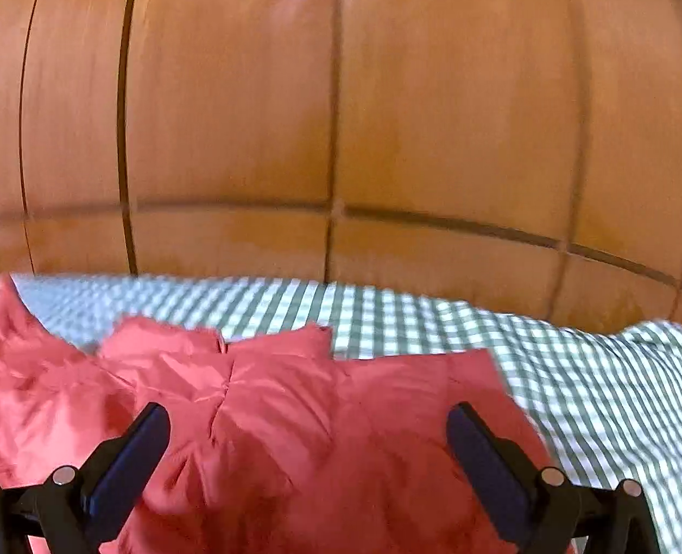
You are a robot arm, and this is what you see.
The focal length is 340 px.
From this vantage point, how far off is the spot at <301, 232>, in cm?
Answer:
49.1
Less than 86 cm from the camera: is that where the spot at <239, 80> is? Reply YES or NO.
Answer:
YES
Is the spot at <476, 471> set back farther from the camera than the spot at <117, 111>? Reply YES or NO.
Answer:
NO
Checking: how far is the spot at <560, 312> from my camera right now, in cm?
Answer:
49.0
